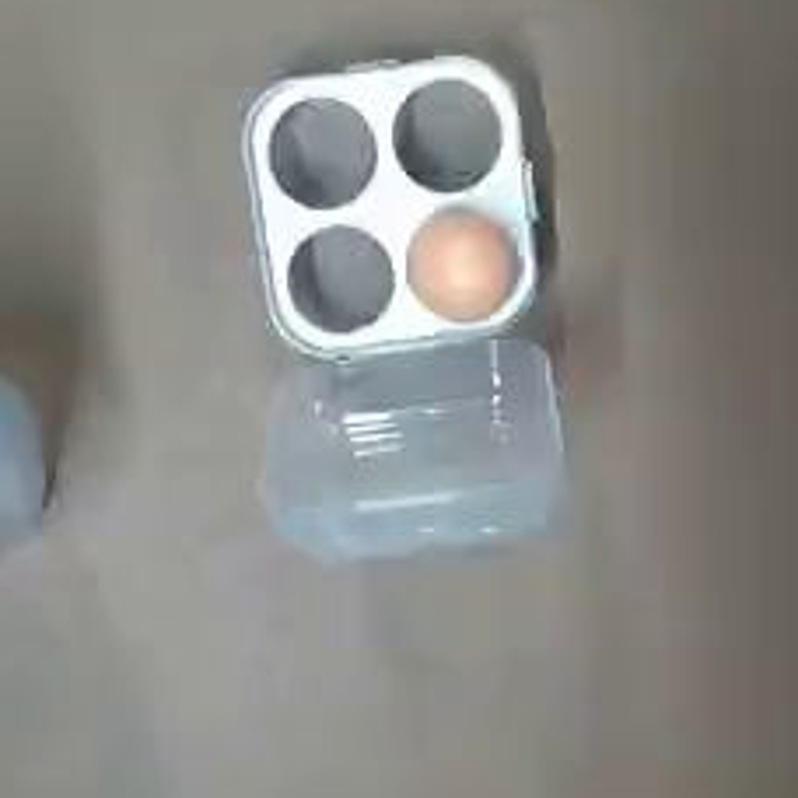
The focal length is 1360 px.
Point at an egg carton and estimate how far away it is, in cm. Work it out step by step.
Pixel: (358, 152)
Opposite edges: (372, 65), (416, 345)
Size in the image = √((416 − 372)² + (345 − 65)²) = 283 px
Actual size ≈ 10.2 cm
Depth = focal length × actual size ÷ size in the image = 1360 × 10.2 ÷ 283 = 49.0 cm
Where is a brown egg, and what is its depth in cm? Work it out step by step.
Pixel: (460, 271)
Opposite edges: (407, 266), (516, 266)
Size in the image = 516 − 407 = 109 px
Actual size ≈ 3.9 cm
Depth = focal length × actual size ÷ size in the image = 1360 × 3.9 ÷ 109 = 48.7 cm
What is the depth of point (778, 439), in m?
0.552
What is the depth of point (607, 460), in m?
0.556
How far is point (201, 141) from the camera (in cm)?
53.1
